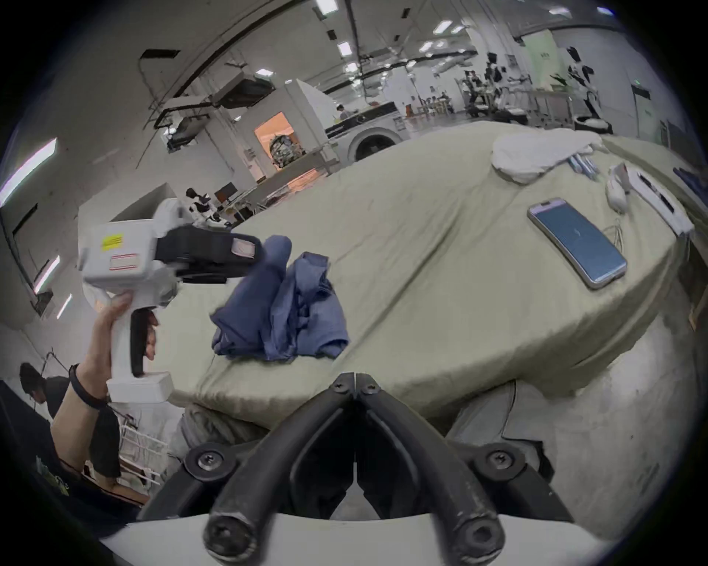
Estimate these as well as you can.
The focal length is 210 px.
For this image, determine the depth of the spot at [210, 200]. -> 335.5cm.
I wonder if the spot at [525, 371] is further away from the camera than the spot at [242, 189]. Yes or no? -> No
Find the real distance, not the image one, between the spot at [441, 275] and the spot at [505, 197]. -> That's roughly 19.3cm.
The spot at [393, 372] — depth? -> I'd estimate 17.4cm.
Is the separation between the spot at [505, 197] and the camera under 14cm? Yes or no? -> No
